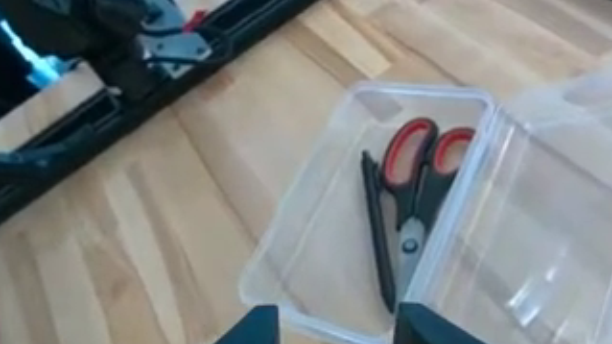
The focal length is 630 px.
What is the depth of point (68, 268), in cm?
57.8
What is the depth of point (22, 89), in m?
1.736
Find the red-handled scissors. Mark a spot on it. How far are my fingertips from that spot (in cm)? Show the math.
Where the fingertips would meet: pixel (352, 340), depth ~ 10.9 cm
Red-handled scissors: pixel (423, 156), depth ~ 48.4 cm
Forward = object depth - fingertip depth = 48.4 - 10.9 = 37.5 cm
Right of the fingertips ~ 9.1 cm
Down from the fingertips ~ -7.8 cm
Total distance = sqrt(forward**2 + right**2 + down**2) = sqrt(37.5**2 + 9.1**2 + (-7.8)**2) = 39.4 cm
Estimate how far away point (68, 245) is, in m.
0.596
